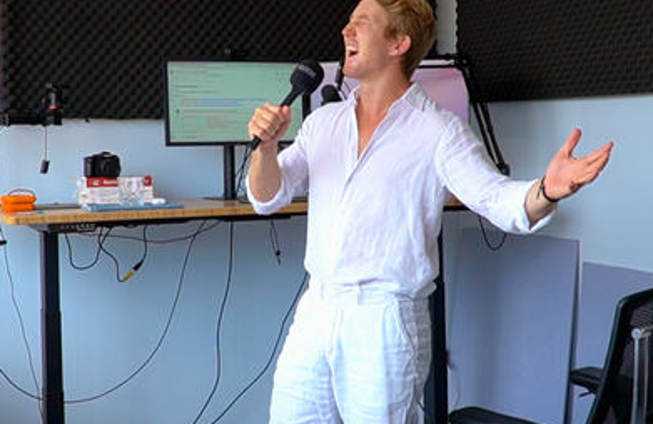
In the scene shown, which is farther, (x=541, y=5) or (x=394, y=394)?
(x=541, y=5)

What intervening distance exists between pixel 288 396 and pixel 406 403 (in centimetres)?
30

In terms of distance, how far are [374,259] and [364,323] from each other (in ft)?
0.52

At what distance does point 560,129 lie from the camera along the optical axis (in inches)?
152

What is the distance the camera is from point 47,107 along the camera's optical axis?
352cm

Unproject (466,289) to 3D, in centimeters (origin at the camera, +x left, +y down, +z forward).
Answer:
(-61, 34, 437)

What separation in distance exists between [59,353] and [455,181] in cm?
157

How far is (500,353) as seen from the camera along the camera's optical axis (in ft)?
13.6

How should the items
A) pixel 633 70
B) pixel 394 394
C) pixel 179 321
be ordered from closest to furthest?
1. pixel 394 394
2. pixel 633 70
3. pixel 179 321

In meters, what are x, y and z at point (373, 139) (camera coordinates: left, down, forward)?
(-0.12, -0.19, 2.57)

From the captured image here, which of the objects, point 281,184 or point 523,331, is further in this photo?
point 523,331

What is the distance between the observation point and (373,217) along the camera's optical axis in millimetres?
2519

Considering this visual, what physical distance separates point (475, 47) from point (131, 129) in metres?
1.49

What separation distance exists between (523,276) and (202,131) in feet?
4.54

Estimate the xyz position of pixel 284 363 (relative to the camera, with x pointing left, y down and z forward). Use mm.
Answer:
(107, 387, 2617)

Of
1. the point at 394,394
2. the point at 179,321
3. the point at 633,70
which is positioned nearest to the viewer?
the point at 394,394

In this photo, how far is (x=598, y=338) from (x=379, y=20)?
160 centimetres

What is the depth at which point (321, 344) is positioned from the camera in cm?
252

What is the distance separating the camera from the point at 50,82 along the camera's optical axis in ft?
12.7

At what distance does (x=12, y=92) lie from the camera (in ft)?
12.6

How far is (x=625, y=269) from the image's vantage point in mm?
3517

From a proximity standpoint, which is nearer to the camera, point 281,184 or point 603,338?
point 281,184

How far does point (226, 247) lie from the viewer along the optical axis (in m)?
4.25
